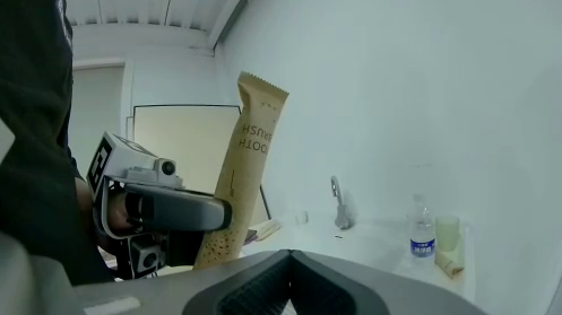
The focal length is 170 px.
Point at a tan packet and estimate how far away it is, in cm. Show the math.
Pixel: (242, 173)
Opposite edges: (220, 170), (260, 179)
Apparent size = sqrt((260 - 220)**2 + (179 - 170)**2) = 41 px
Physical size ~ 3.3 cm
Distance = focal length * physical size / apparent size = 170 * 3.3 / 41 = 13.7 cm
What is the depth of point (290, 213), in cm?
115.2
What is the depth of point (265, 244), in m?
0.818
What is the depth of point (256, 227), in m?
0.999
